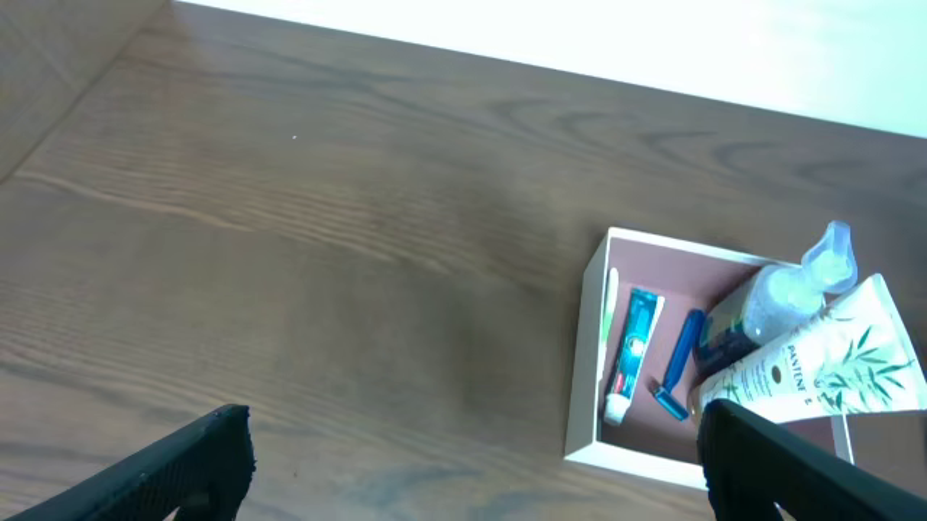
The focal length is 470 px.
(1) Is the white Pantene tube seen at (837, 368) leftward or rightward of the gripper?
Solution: Going by the photo, right.
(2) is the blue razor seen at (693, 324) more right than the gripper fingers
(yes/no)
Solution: Yes
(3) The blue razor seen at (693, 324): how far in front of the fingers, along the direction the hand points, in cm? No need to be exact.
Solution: Approximately 32 cm.
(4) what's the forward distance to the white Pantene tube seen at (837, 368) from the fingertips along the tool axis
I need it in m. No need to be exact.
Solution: Estimated 0.16 m.
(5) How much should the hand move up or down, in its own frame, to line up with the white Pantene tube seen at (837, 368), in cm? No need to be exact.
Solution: Shift 11 cm down.
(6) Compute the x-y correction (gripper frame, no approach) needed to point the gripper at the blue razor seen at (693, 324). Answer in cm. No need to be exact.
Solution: The gripper should go 23 cm right and 19 cm down.
